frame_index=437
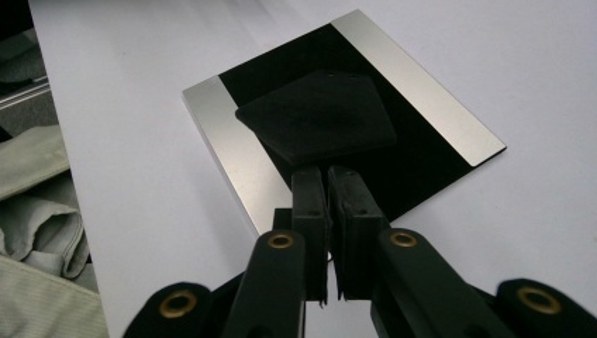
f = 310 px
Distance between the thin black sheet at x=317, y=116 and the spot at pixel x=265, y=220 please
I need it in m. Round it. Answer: 0.08
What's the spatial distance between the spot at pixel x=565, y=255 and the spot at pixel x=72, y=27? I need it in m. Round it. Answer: 0.40
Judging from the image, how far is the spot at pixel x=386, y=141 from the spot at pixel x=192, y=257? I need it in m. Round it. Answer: 0.14
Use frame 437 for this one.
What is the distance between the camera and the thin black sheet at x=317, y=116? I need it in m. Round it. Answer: 0.21
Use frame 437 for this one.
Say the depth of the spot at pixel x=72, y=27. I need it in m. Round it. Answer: 0.27
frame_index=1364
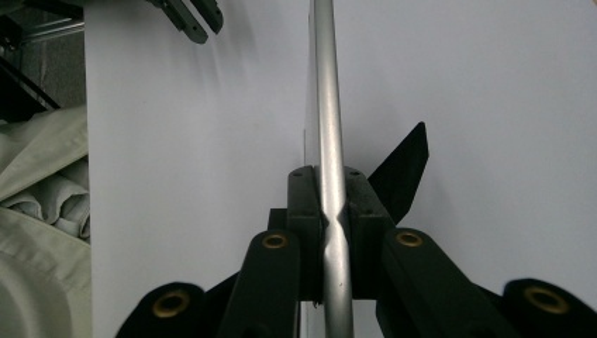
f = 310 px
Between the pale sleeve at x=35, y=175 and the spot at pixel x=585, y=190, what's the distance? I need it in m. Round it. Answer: 0.53
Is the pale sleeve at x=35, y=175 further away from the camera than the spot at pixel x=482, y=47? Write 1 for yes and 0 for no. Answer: 1
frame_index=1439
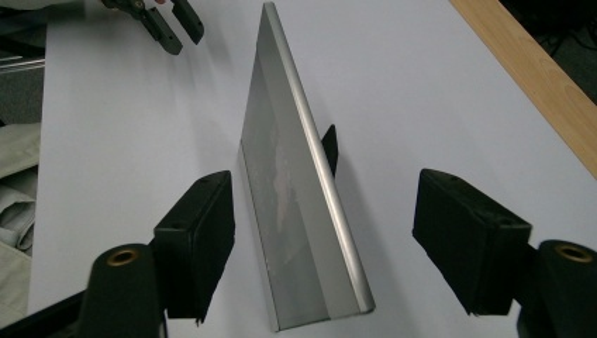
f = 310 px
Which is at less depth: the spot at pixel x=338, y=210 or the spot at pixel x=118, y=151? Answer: spot at pixel x=338, y=210
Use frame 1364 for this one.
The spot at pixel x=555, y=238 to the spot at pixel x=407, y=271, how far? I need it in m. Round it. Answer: 0.26
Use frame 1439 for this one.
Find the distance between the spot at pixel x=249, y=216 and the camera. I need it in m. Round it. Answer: 0.27
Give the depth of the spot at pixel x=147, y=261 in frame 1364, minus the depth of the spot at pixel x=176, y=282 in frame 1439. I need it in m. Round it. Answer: 0.19
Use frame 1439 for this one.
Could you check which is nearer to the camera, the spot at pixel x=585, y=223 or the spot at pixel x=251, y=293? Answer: spot at pixel x=251, y=293
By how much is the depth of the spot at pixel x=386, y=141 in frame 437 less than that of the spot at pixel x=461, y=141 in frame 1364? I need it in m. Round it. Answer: 0.06
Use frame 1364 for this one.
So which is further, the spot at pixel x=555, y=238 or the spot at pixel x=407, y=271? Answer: spot at pixel x=555, y=238
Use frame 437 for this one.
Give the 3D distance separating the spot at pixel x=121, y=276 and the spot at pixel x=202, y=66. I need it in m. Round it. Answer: 0.16
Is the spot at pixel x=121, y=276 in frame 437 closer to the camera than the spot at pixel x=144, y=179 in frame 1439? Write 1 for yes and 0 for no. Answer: 1
